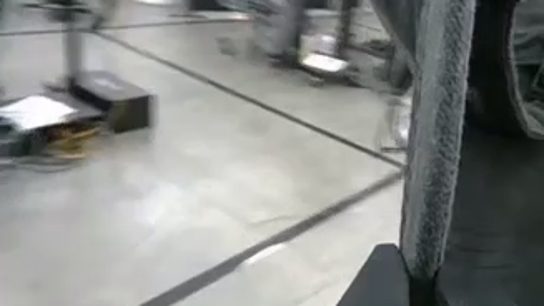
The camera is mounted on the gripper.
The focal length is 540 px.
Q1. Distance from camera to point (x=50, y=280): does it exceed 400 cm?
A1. nope

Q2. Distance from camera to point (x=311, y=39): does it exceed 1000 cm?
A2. nope

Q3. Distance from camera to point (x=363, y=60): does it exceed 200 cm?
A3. yep

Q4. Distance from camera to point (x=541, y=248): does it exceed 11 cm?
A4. yep

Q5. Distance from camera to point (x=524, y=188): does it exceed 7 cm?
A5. yep

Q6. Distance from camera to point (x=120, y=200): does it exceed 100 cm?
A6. yep

